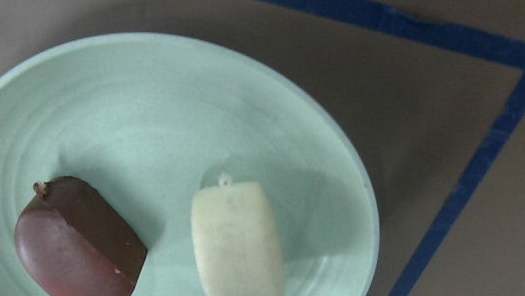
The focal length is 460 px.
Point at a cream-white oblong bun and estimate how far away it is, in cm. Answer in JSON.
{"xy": [236, 240], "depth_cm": 19.5}
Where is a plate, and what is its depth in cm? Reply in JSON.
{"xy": [140, 114], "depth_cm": 20.4}
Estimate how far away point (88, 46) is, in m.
0.166
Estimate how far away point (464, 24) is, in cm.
17.5
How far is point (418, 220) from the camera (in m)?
0.224
